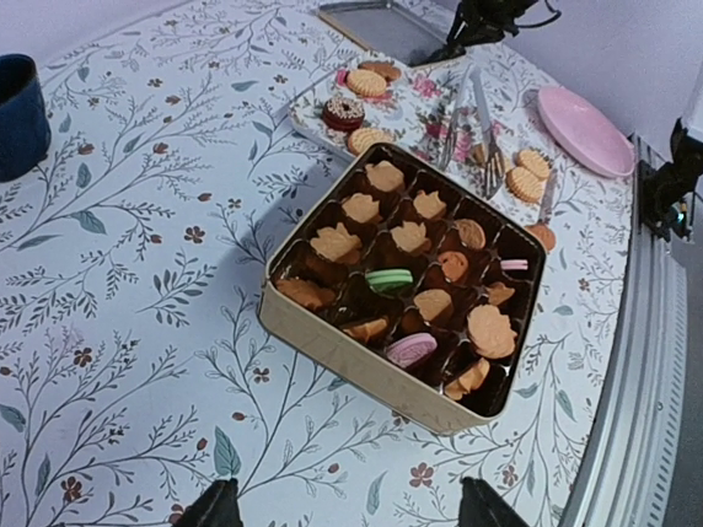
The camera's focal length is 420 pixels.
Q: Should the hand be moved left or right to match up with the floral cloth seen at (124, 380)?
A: left
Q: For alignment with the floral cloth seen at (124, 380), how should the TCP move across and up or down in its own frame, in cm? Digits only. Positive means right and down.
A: (-15.1, 7.5)
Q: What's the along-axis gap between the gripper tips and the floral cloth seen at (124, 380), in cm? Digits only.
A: 13.5
